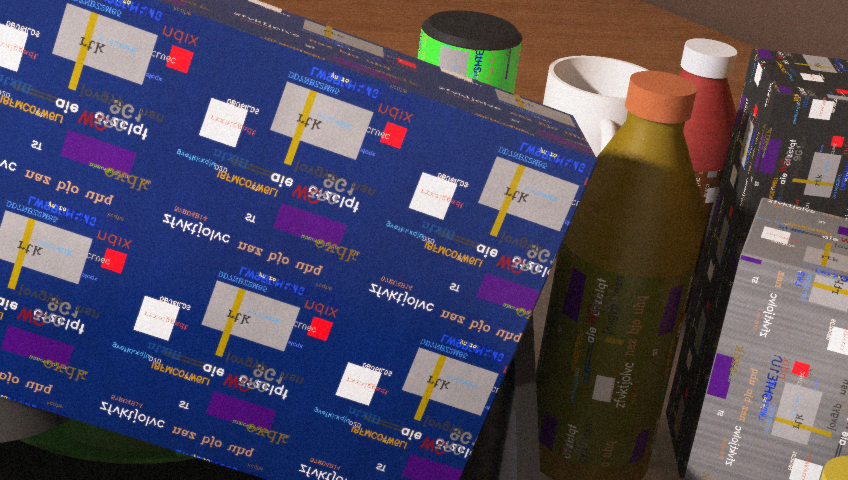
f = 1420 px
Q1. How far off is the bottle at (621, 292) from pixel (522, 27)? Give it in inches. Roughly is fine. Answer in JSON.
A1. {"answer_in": 127}

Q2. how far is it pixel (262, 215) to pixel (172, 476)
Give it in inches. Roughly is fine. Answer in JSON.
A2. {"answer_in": 8}

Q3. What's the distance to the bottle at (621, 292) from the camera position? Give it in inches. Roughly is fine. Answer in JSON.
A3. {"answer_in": 25}

